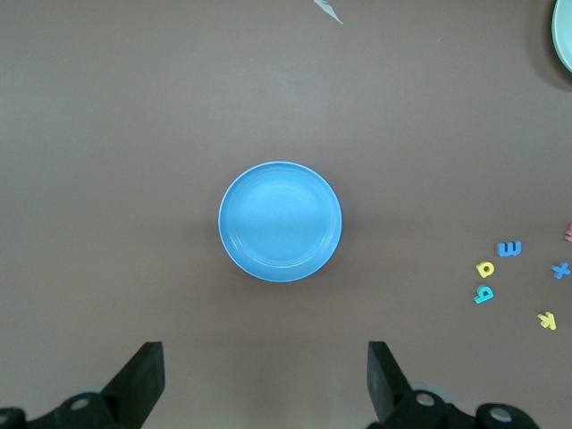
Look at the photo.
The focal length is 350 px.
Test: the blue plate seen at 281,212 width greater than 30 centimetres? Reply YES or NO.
NO
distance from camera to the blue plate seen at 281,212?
57.0 centimetres
